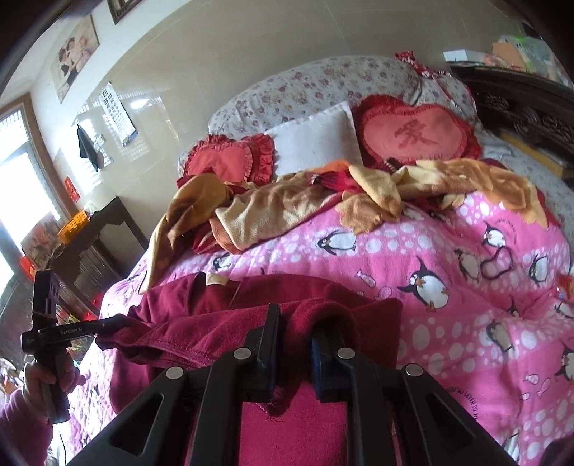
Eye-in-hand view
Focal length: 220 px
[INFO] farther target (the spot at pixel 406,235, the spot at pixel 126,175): spot at pixel 126,175
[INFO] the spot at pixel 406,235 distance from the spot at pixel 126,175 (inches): 70.7
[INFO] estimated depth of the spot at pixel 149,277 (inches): 14.3
